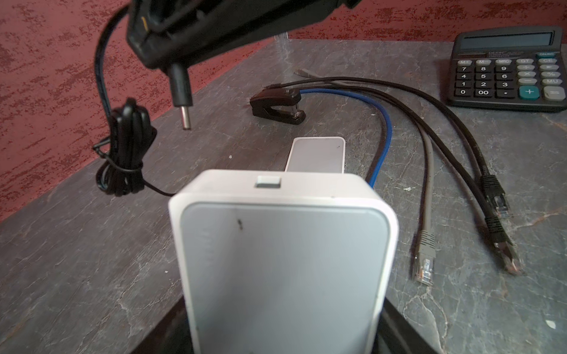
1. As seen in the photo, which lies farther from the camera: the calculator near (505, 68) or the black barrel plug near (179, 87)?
The calculator
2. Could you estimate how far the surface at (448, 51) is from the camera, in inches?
15.4 inches
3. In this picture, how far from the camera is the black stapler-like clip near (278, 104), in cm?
33.6 centimeters
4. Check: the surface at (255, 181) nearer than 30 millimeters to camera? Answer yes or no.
No
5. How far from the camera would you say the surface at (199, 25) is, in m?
0.070 meters
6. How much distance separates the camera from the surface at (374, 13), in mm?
520 millimeters
